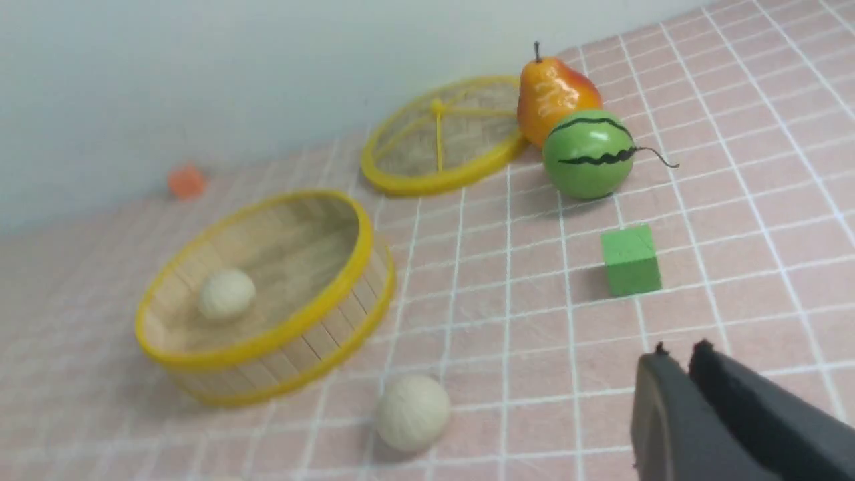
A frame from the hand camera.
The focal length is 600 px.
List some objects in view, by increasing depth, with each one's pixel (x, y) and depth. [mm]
1. beige round ball: [413, 412]; 397 mm
2. green cube: [630, 256]; 428 mm
3. beige round ball: [227, 294]; 536 mm
4. yellow round basket: [322, 275]; 540 mm
5. orange pear: [551, 91]; 557 mm
6. yellow round lid: [453, 136]; 649 mm
7. orange cube: [186, 182]; 844 mm

